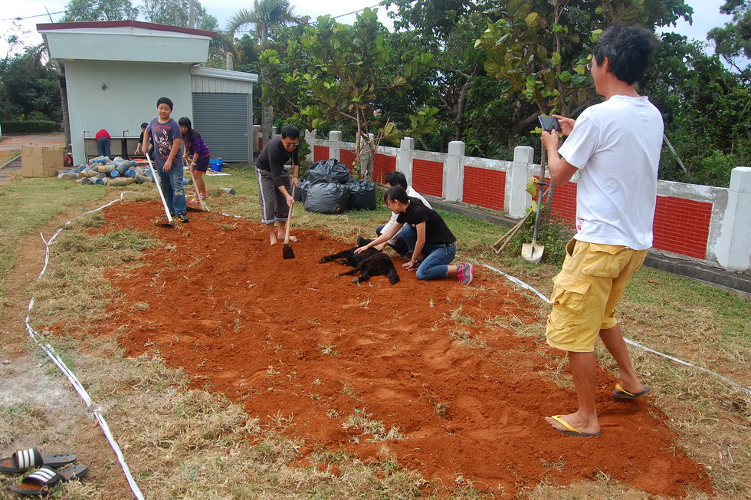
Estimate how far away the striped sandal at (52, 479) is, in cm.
260.9
